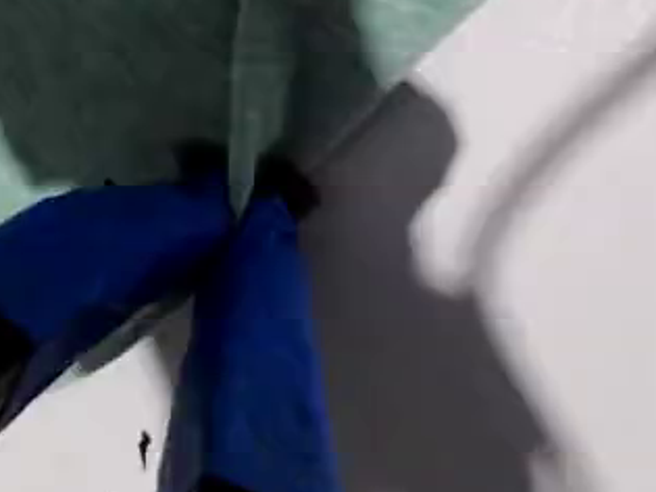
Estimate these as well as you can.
### is the spot at (342, 205) more distant from the lens than the spot at (654, 96)
A) Yes
B) No
A)

### the spot at (363, 382) further from lens than the spot at (627, 48)
A) No
B) Yes
B)

### If I'm looking through this camera, how far away is the spot at (480, 146)?
A) 0.149 m
B) 0.016 m
C) 0.034 m
D) 0.071 m
A)

### How far from the camera would you say the spot at (465, 317) is?
A) 0.167 m
B) 0.078 m
A)

### The spot at (513, 315) — depth?
A) 0.079 m
B) 0.164 m
C) 0.038 m
D) 0.018 m
B)

